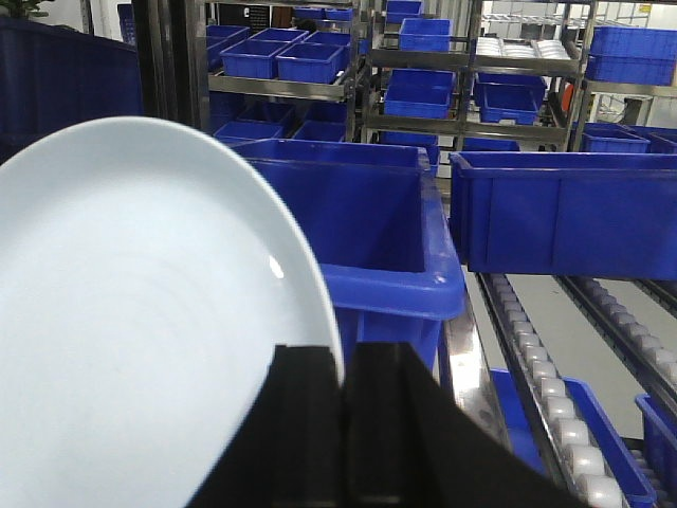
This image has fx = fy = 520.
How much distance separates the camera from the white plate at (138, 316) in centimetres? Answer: About 15.5 cm.
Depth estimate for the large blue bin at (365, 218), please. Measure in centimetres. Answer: Approximately 71.3 cm.
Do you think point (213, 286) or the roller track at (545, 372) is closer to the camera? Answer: Point (213, 286) is nearer the lens.
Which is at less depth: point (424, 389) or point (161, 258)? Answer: Point (424, 389).
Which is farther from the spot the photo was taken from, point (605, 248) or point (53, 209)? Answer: I think point (605, 248).
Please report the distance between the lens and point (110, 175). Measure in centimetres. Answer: It's about 15.5 cm away.
